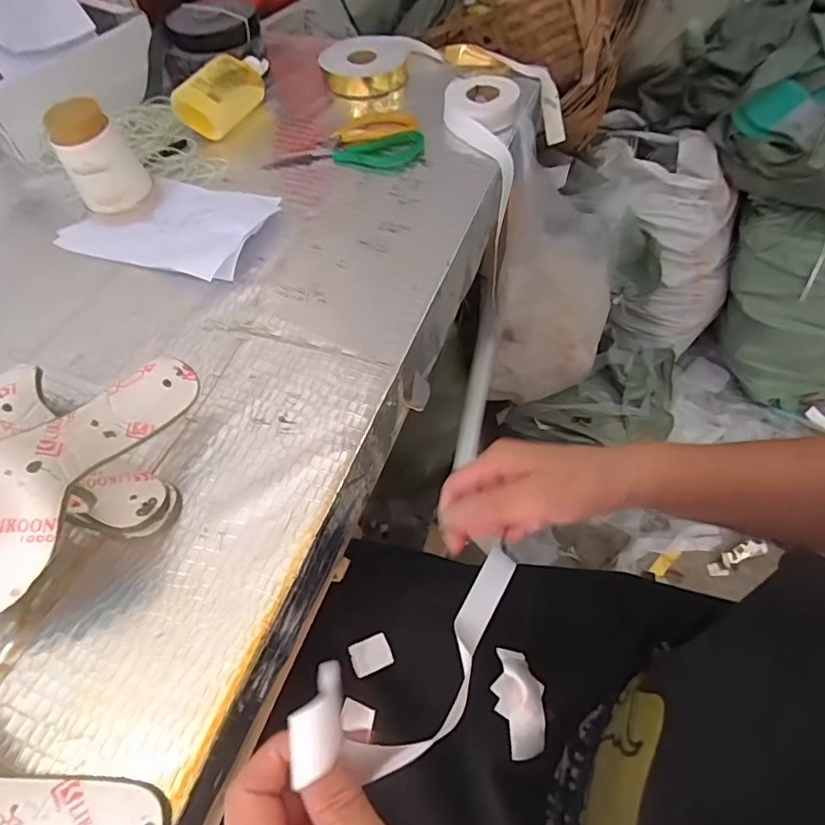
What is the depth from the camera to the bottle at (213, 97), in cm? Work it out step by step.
Edges: (189, 128), (265, 61)
True size across the line of sight: about 12.9 cm
Size in the image = sqrt((265 - 189)^2 + (128 - 61)^2) = 101 px
Focal length: about 540 px
Depth = focal length * true size / size in the image = 540 * 12.9 / 101 = 69.0 cm
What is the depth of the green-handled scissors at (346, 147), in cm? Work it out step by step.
Edges: (271, 161), (418, 160)
True size across the line of sight: about 17.7 cm
Size in the image = sqrt((418 - 271)^2 + (161 - 160)^2) = 147 px
Depth = focal length * true size / size in the image = 540 * 17.7 / 147 = 65.0 cm
